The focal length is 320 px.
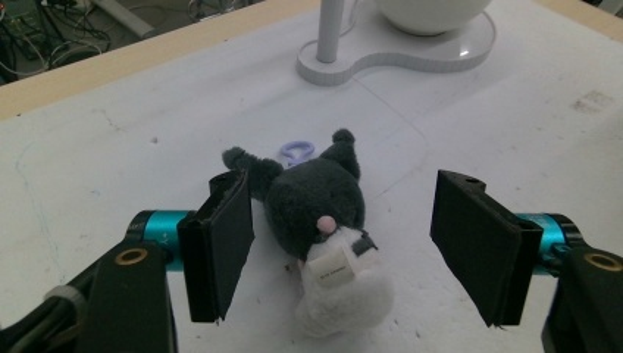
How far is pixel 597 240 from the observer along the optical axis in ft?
0.768

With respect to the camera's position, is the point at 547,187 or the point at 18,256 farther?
the point at 547,187

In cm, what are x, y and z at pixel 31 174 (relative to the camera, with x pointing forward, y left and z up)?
(23.8, 21.1, 0.2)

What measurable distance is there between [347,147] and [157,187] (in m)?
0.144

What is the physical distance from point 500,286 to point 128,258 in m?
0.083

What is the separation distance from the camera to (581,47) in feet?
1.245

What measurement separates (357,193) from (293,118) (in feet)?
0.396

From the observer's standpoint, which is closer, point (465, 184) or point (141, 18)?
point (465, 184)

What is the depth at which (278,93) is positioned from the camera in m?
0.302

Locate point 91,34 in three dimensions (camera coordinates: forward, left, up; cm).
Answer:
(132.1, 91.9, 59.3)

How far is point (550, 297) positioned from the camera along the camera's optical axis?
208 millimetres

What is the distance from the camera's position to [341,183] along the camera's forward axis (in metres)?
0.189

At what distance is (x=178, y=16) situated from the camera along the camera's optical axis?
144.1cm

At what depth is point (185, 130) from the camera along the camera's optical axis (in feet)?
0.887

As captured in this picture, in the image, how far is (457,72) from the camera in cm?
33.7

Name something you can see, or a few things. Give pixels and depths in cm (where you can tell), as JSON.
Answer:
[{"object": "pale purple ring", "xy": [294, 155]}, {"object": "sewn-in label", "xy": [334, 265], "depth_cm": 14.9}, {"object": "toy", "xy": [323, 227], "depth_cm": 17.0}]

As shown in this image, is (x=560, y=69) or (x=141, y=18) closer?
(x=560, y=69)

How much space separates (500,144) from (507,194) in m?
0.053
